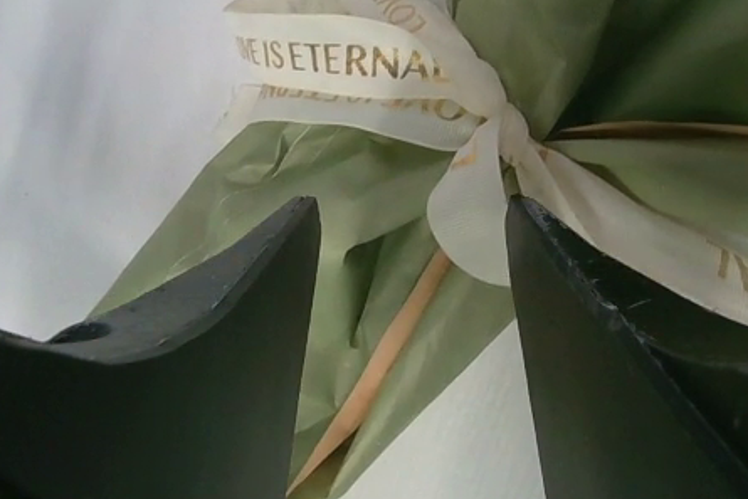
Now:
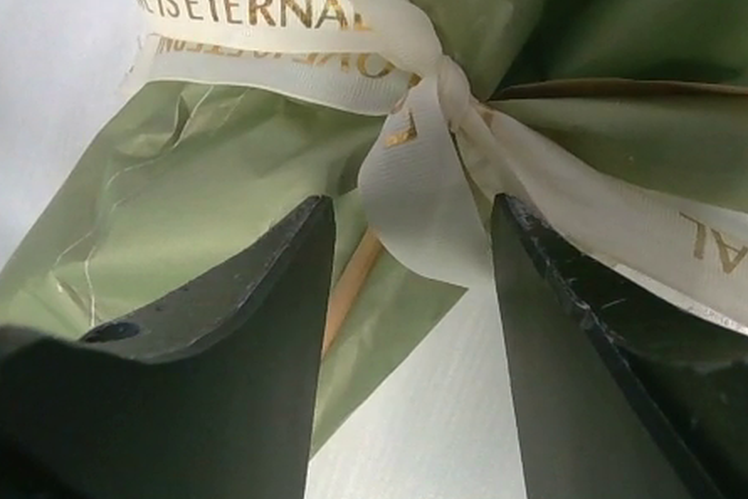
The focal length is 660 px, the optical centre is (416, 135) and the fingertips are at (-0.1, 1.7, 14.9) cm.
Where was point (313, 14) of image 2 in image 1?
[399, 67]
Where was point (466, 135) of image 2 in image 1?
[524, 168]
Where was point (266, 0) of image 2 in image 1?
[361, 55]
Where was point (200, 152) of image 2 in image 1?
[297, 179]
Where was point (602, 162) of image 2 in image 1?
[639, 194]
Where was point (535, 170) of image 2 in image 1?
[581, 199]
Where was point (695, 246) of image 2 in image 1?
[719, 267]
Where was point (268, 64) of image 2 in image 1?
[358, 107]
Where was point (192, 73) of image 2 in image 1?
[292, 114]
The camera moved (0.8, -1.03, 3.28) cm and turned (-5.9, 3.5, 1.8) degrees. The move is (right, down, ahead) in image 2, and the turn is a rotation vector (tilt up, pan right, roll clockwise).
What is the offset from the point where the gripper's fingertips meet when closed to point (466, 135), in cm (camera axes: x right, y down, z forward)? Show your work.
Match in image 1: (524, 168)
Lens distortion: small
With the camera's turn undone = (524, 168) rotated by (5.9, -3.5, -1.8) degrees = (483, 97)
Disparity in y = 97 - 135 = -38 px
Pixels from centre = 97 - 135 = -38 px
Depth = (focal length · move down - pixels from centre · move ahead) / disparity = (660 · (-1.03) - (-38) · 3.28) / (-38) = (-679.8 - (-124.64)) / (-38) = -555.16 / (-38) = 14.6 cm
Right of the camera = (x - centre x) · depth / focal length = (466 - 416) · 14.6 / 660 = 1.1 cm
Down from the camera = (y - centre y) · depth / focal length = (135 - 135) · 14.6 / 660 = 0.0 cm
Offset = (right, down, depth) - fingertips = (1.1, 0.0, 14.6) - (-0.1, 1.7, 14.9) = (1.2, -1.7, -0.3) cm
Between the fingers? maybe
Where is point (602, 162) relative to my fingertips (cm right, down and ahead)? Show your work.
Match in image 1: (639, 194)
Lens distortion: small
With the camera's turn undone = (639, 194) rotated by (5.9, -3.5, -1.8) degrees = (595, 119)
Disparity in y = 119 - 162 = -43 px
Pixels from centre = 119 - 135 = -16 px
Depth = (focal length · move down - pixels from centre · move ahead) / disparity = (660 · (-1.03) - (-16) · 3.28) / (-43) = (-679.8 - (-52.48)) / (-43) = -627.32 / (-43) = 14.6 cm
Right of the camera = (x - centre x) · depth / focal length = (602 - 416) · 14.6 / 660 = 4.1 cm
Down from the camera = (y - centre y) · depth / focal length = (162 - 135) · 14.6 / 660 = 0.6 cm
Offset = (right, down, depth) - fingertips = (4.1, 0.6, 14.6) - (-0.1, 1.7, 14.9) = (4.2, -1.1, -0.3) cm
Between the fingers? maybe
